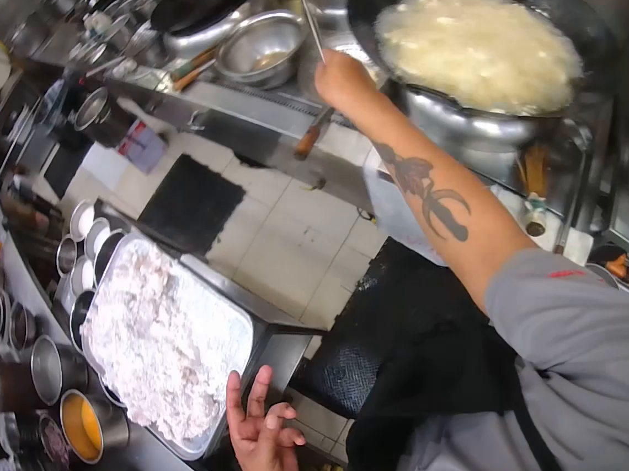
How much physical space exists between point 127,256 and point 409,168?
70.3cm

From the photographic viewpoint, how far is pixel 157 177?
201.3 centimetres

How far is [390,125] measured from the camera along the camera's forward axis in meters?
0.36

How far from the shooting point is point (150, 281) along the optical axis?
2.268 ft

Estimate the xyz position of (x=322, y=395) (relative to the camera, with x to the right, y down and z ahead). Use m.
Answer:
(0.013, 0.688, 1.353)

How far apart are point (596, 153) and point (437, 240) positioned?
28.89 inches

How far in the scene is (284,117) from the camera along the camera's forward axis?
937 mm

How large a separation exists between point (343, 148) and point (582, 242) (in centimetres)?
63.7

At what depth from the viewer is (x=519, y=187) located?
0.75 metres

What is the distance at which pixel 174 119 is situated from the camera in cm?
173.9

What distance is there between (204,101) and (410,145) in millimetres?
876

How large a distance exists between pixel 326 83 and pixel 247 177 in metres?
1.43

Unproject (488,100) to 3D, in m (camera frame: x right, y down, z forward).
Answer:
(0.354, -0.295, 0.608)

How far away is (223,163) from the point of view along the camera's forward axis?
5.880 feet

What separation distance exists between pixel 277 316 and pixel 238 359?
37.73 inches

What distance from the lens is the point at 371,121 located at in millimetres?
368

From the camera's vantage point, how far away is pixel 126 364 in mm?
588

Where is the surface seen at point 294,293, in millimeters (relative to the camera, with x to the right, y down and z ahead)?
(-96, 271, 1591)
